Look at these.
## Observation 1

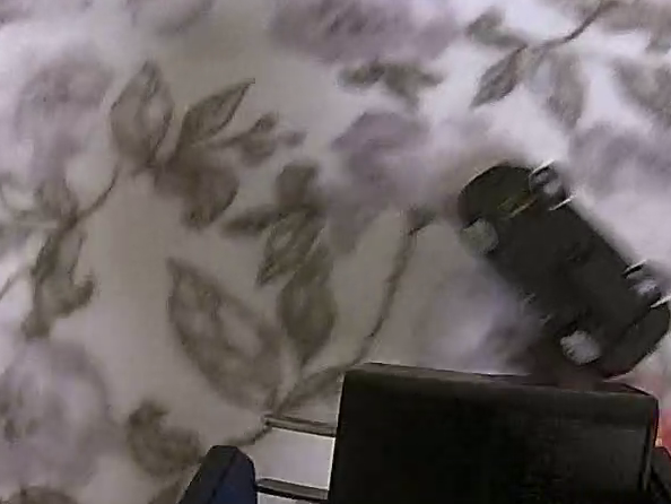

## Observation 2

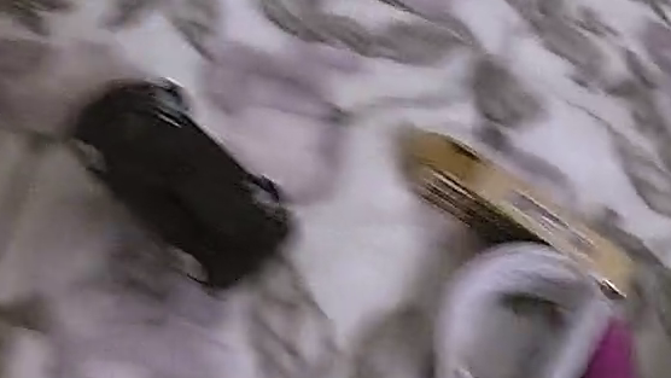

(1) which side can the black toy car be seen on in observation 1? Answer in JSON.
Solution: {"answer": "right"}
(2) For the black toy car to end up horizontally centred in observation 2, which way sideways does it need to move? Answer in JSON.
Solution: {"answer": "right"}
